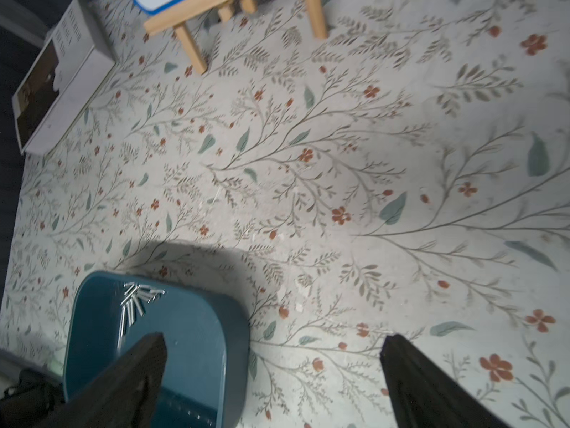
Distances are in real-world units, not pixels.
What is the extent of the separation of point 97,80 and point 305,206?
47.4 cm

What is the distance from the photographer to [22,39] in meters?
0.610

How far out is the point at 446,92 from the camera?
23.2 centimetres

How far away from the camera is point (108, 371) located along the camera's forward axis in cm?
7.1

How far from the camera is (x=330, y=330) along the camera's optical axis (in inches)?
9.71

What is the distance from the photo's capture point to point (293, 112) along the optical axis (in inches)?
11.49

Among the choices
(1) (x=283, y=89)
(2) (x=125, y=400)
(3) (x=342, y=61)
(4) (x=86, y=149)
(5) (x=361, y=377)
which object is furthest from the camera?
(4) (x=86, y=149)

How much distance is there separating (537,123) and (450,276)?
0.452 feet

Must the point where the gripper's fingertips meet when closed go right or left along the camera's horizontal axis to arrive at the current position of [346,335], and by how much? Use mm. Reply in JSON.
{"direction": "right", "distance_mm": 63}

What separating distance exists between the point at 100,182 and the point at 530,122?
58.0 centimetres

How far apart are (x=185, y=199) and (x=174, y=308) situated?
13.9 centimetres

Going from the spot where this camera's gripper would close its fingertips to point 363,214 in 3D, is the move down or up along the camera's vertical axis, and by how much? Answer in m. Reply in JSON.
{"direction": "up", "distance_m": 0.049}

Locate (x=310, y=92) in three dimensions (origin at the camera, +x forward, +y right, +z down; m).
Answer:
(0.286, 0.030, -0.135)

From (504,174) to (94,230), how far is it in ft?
1.850

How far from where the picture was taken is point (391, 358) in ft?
0.297

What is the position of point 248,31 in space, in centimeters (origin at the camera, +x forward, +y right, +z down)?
(33.2, -5.1, -23.9)

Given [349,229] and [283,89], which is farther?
[283,89]

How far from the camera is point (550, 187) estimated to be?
7.75 inches

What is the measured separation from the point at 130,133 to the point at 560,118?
534 mm

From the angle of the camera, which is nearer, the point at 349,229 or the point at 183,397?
the point at 349,229

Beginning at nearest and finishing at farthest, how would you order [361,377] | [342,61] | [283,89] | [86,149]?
[361,377] < [342,61] < [283,89] < [86,149]

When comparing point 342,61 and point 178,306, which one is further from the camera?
point 178,306

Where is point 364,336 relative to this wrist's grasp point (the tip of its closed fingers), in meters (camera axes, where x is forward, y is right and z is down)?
(0.138, 0.078, 0.060)

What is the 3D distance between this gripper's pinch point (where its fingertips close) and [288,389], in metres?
0.202

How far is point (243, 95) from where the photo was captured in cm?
32.3

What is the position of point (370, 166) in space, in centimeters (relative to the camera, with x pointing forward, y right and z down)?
(25.0, 8.8, -4.6)

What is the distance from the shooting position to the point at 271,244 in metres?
0.282
